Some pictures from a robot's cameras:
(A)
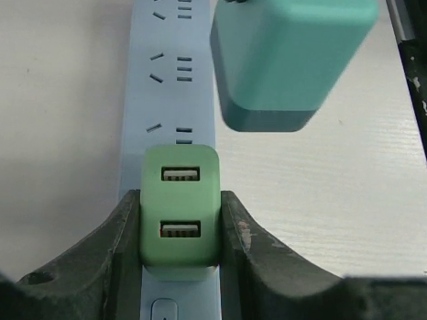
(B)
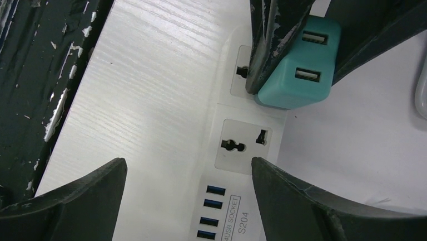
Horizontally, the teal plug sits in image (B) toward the right.
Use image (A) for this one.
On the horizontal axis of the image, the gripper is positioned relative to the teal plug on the left.
